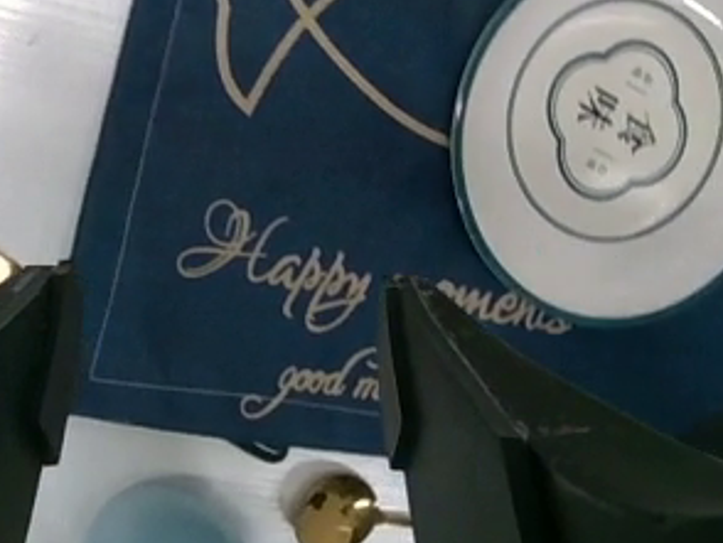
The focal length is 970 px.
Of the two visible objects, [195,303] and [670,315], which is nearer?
[195,303]

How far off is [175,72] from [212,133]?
0.102 feet

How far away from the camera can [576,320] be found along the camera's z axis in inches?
19.07

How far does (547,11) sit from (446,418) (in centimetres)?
37.3

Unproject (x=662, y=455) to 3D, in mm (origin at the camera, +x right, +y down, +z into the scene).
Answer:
(24, 15, 84)

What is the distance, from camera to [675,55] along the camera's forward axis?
0.474 meters

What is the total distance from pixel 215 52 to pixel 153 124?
4.0 centimetres

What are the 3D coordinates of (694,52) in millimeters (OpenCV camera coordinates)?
(160, -106, 477)

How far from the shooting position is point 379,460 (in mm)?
477

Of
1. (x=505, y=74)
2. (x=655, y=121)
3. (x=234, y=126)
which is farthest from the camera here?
(x=655, y=121)

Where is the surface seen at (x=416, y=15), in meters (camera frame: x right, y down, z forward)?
(0.024, -0.115, 0.431)

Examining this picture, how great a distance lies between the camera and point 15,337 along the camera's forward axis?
4.77 inches

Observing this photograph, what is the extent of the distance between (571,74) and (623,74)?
28mm

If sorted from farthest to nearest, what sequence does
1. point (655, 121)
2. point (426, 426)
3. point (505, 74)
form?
point (655, 121), point (505, 74), point (426, 426)

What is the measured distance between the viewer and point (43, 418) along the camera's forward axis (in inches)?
5.32

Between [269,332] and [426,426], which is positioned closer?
[426,426]

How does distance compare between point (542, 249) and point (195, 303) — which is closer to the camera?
point (195, 303)

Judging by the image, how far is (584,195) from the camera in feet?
1.560

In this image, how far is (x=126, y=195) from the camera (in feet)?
1.333

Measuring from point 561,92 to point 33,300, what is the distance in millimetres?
368

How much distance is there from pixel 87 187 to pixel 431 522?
0.316m

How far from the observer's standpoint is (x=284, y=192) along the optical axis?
1.408 ft

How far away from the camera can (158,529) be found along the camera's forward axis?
38.7cm
